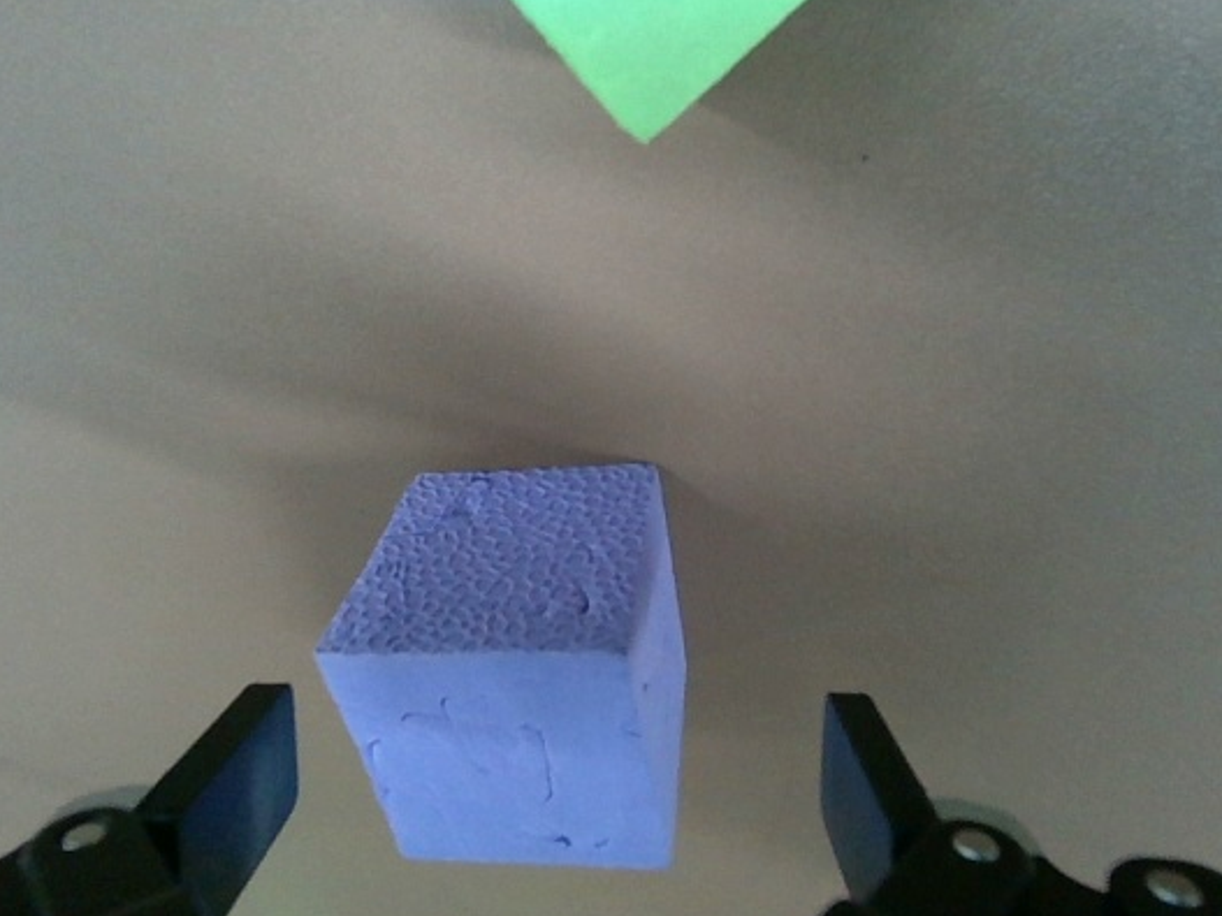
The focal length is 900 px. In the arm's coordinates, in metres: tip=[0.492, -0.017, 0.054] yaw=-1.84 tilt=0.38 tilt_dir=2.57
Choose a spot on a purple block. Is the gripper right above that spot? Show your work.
Purple block: at (518, 689)
Spot straight below the gripper: (562, 727)
Error right in the picture ≈ -0.008 m
Error up in the picture ≈ 0.009 m
Picture right, in the arm's axes = (cos(yaw), sin(yaw)) = (cos(-1.84), sin(-1.84)) = (-0.266, -0.964)
Picture up, in the arm's axes = (-sin(yaw), cos(yaw)) = (0.964, -0.266)
Move = error right * picture right + error up * picture up = -0.008 * (-0.266, -0.964) + 0.009 * (0.964, -0.266) = (0.011, 0.005) m
Goal = tip + move = (0.492, -0.017) + (0.011, 0.005) = (0.503, -0.012) m
Distance to move = sqrt(0.011^2 + 0.005^2) = 0.012 m
Lined up (within 0.02 m)? 0.012 < 0.02, so yes
